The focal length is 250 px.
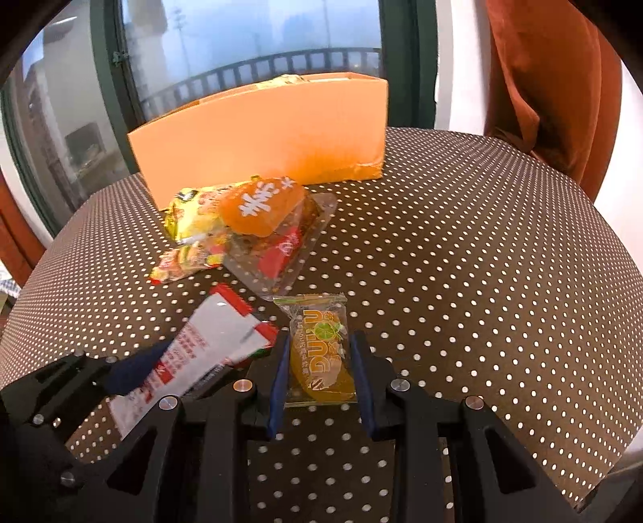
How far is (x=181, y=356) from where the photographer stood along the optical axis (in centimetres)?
11.9

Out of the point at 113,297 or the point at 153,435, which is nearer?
the point at 153,435

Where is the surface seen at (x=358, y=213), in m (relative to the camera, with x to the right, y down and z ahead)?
(0.036, -0.057, 0.220)

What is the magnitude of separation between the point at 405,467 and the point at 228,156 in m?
0.275

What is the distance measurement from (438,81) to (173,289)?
65.2cm

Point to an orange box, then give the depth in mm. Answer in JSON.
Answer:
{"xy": [261, 133], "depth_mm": 209}

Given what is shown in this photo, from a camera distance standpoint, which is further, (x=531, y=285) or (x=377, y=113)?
(x=377, y=113)

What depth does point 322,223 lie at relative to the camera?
0.213 meters

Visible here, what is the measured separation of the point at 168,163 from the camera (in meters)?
0.221

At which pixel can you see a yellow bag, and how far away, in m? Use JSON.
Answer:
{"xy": [193, 217], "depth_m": 0.197}

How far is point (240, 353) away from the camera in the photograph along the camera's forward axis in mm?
126

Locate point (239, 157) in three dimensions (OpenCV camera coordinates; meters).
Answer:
(-0.084, -0.124, 0.228)

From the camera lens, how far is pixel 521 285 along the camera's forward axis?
0.149 m

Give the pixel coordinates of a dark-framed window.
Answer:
[249,36]

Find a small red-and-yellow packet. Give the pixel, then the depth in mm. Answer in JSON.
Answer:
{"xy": [176, 265], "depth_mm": 173}

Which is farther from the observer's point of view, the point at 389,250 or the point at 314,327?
the point at 389,250

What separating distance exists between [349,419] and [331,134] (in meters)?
0.237

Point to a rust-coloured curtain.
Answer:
[554, 81]

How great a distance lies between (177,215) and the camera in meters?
0.203

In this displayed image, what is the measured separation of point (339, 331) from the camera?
0.115 metres

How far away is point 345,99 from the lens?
0.612ft

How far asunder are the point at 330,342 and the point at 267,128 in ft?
0.673

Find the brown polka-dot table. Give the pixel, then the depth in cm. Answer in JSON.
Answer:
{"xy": [482, 241], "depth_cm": 18.3}
